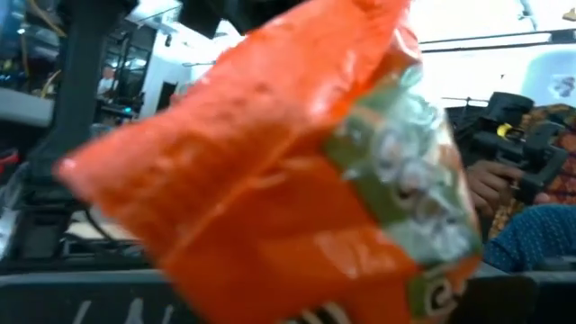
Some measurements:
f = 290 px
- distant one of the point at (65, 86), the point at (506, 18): the point at (506, 18)
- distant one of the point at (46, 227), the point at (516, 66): the point at (516, 66)
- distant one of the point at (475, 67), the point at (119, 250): the point at (475, 67)
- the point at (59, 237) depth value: 15.4 inches
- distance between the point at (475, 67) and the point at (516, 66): 9.7 inches
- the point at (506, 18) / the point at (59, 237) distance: 101.2 inches
